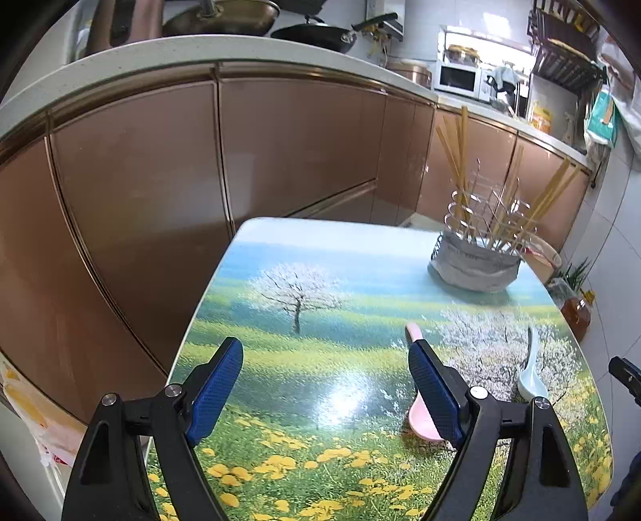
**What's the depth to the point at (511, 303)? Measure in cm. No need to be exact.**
31 centimetres

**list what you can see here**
A printed table, two spoons, chopsticks in a holder, brown cabinets, pans, a white countertop appliance, a bottle on the right and the black gripper with blue pads.

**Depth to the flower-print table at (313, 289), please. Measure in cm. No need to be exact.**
32 centimetres

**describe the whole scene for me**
A gripper with blue pads is over a table printed with a meadow and blossoming trees, in a kitchen. Two spoons and a holder full of chopsticks sit on the table. Behind it are glossy brown cabinets with a light countertop holding pans and a white appliance.

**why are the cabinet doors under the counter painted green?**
They're not green, they're glossy brown.

